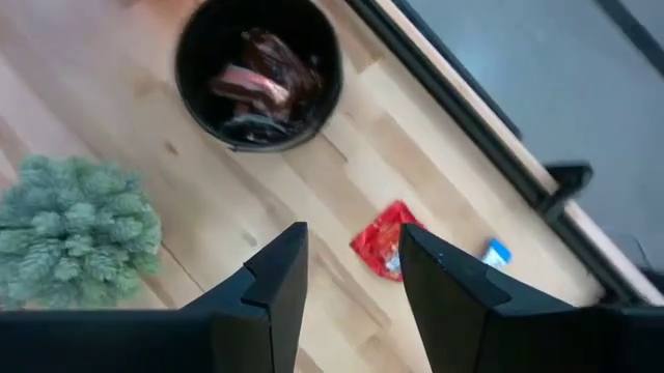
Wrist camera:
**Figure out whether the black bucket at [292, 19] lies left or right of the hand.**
Left

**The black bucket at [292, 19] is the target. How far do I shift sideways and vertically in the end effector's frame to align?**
4.8 centimeters to the left, 9.1 centimeters up

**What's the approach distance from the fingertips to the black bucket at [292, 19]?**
26.5 centimeters

